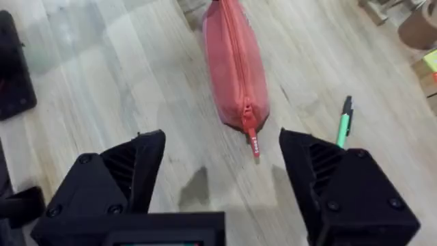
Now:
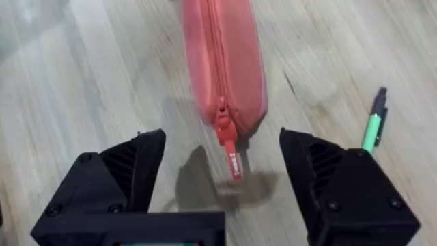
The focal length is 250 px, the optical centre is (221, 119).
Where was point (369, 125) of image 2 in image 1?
[341, 121]
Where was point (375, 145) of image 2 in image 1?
[347, 135]
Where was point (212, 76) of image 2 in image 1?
[239, 83]
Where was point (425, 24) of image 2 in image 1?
[372, 54]
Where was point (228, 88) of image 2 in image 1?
[251, 91]
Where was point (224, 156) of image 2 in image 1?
[239, 147]
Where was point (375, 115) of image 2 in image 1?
[345, 114]
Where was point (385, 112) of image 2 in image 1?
[351, 112]
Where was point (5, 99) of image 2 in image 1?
[47, 106]
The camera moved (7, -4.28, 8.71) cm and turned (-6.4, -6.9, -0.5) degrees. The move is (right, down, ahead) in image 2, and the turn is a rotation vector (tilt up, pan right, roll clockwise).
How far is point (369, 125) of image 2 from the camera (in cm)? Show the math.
Match in image 1: (341, 121)
Lens distortion: small
With the camera's turn undone = (341, 121) rotated by (6.4, 6.9, 0.5) degrees = (381, 93)
Parallax in y = 93 - 125 = -32 px
Pixels from centre = 93 - 119 = -26 px
Depth = (focal length * move down - pixels from centre * move ahead) / parallax = (250 * (-4.28) - (-26) * 8.71) / (-32) = (-1070 - (-226.46)) / (-32) = -843.54 / (-32) = 26.4 cm
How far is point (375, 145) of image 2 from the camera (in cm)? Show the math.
Match in image 1: (347, 135)
Lens distortion: small
With the camera's turn undone = (347, 135) rotated by (6.4, 6.9, 0.5) degrees = (387, 108)
Parallax in y = 108 - 145 = -37 px
Pixels from centre = 108 - 119 = -11 px
Depth = (focal length * move down - pixels from centre * move ahead) / parallax = (250 * (-4.28) - (-11) * 8.71) / (-37) = (-1070 - (-95.81)) / (-37) = -974.19 / (-37) = 26.3 cm
